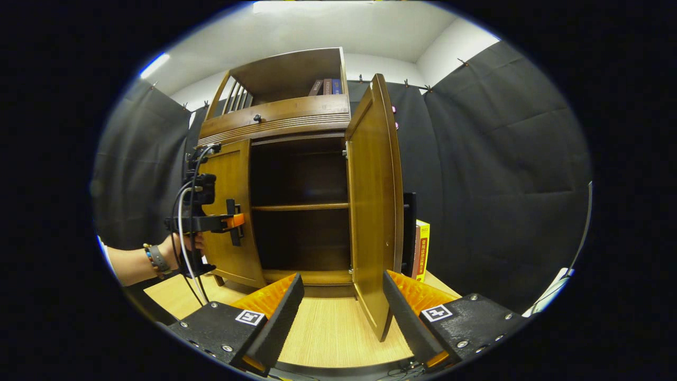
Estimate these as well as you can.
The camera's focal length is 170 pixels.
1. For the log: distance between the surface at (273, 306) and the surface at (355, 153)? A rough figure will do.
It comes to 33 cm.
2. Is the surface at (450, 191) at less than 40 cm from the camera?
No.
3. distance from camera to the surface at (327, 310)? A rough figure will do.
The depth is 42 cm.
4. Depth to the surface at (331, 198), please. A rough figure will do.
78 cm from the camera.
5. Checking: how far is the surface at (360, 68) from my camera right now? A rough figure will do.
That's 102 cm.
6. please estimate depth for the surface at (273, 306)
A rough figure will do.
Around 8 cm.
